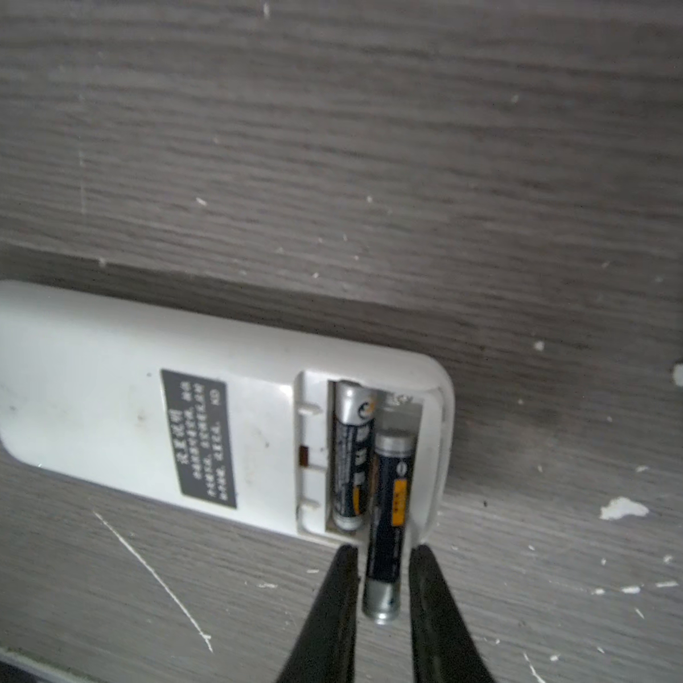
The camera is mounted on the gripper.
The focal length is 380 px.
Query: As seen in this image, should the gripper go up or down to move away from the black label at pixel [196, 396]?
Result: down
Query: Is the battery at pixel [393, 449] beyond a 5 cm straight-line reach from the fingertips of the gripper? Reply YES or NO.
Result: NO
Query: The battery is where the black label has to end up. Which way does it move, left or right?
Result: right
